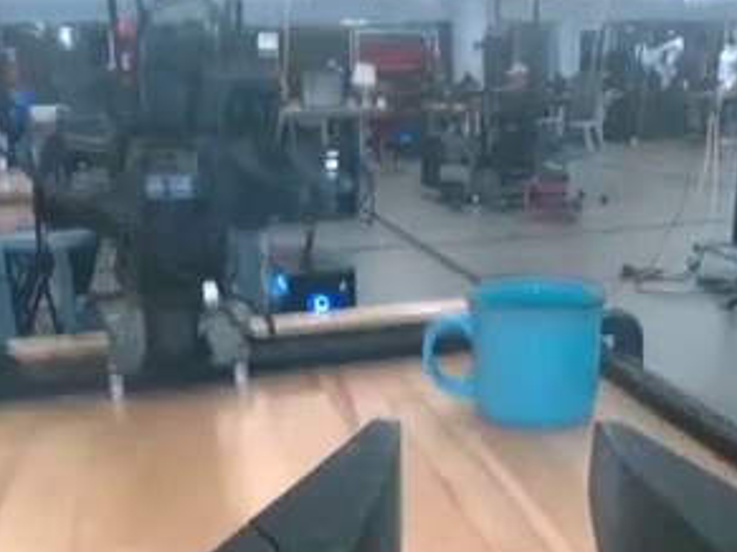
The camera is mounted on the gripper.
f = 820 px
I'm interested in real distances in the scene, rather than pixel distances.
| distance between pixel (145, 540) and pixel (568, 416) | 32 cm. |
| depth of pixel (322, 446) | 60 cm. |
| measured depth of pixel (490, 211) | 517 cm. |
